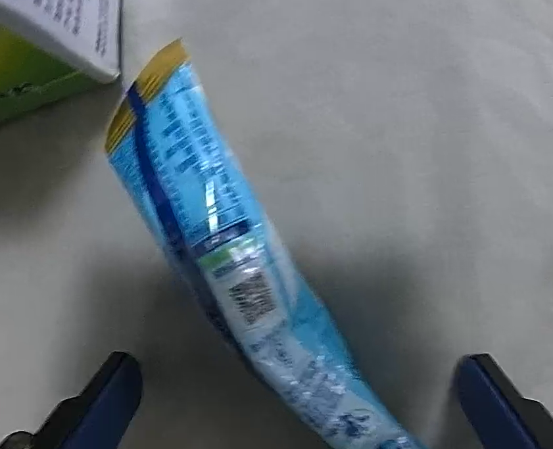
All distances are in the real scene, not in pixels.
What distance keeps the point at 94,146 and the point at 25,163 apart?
0.029 m

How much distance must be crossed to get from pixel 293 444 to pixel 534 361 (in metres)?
0.082

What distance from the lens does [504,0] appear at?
0.114 m

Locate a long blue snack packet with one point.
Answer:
[237, 284]

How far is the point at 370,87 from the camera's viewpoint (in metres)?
0.115

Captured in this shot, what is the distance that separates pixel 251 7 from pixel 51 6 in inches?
2.50

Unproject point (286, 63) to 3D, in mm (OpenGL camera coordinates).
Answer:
(3, 49, -117)

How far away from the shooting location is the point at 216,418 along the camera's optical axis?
112 mm

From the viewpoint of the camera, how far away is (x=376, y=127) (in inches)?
4.52

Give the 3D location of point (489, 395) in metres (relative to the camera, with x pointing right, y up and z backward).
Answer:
(0.055, -0.044, -0.088)

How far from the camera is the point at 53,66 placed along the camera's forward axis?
0.103 m

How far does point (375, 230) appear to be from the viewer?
0.371 feet

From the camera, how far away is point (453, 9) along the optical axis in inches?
4.53

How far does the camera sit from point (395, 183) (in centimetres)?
11.4

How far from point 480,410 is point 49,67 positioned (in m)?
0.159

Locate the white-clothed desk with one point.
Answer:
(402, 27)
